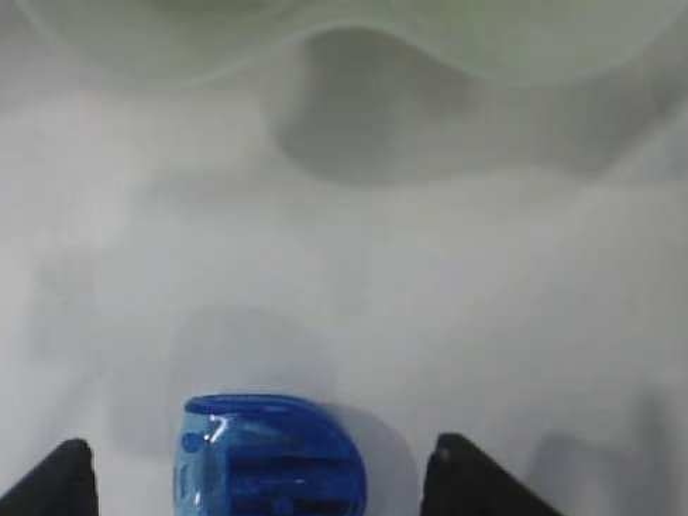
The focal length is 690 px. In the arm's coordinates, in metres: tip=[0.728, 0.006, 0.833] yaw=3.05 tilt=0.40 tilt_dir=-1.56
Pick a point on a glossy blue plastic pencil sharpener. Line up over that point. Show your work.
Glossy blue plastic pencil sharpener: pixel (269, 475)
Going straight down, the gripper lands at: (258, 427)
Offset right in the picture ≈ 0.002 m
Offset up in the picture ≈ -0.011 m
Picture right, in the arm's axes = (cos(yaw), sin(yaw)) = (cos(3.05), sin(3.05)) = (-0.996, 0.091)
Picture up, in the arm's axes = (-sin(yaw), cos(yaw)) = (-0.091, -0.996)
Move = offset right * picture right + offset up * picture up = 0.002 * (-0.996, 0.091) + (-0.011) * (-0.091, -0.996) = (-0.001, 0.011) m
Target = tip + move = (0.728, 0.006) + (-0.001, 0.011) = (0.727, 0.017) m
Distance to move = sqrt((-0.001)^2 + 0.011^2) = 0.011 m
Lined up already (within 0.02 m)? 0.011 < 0.02, so yes
